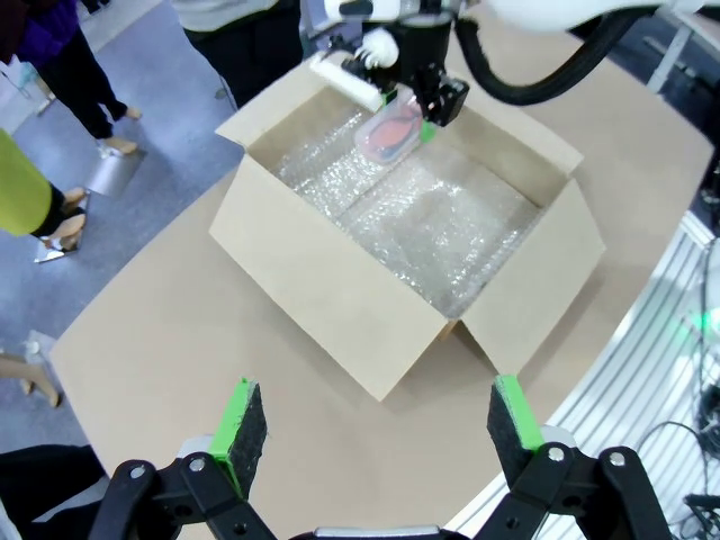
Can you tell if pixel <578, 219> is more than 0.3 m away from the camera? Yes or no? Yes
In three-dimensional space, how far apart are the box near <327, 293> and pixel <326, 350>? 0.085 m
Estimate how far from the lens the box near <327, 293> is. 0.478 m
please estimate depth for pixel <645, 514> 0.063 m
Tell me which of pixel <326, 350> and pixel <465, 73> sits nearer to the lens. Pixel <326, 350>
